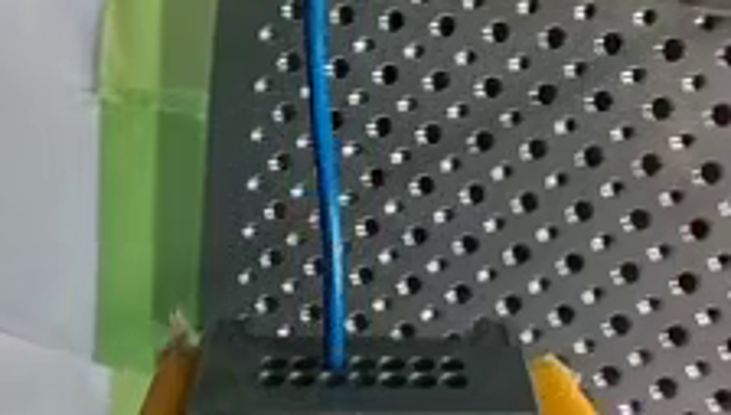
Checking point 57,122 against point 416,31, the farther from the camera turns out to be point 57,122.
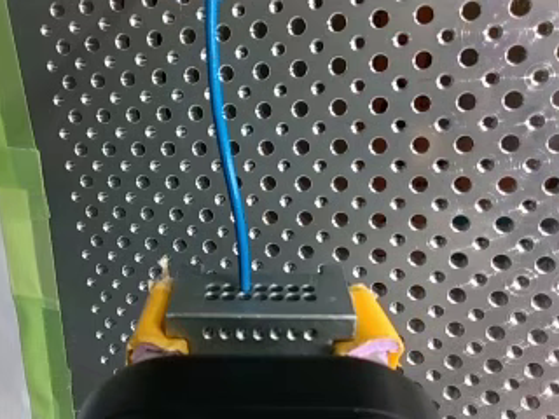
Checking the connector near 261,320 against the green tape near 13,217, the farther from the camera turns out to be the green tape.
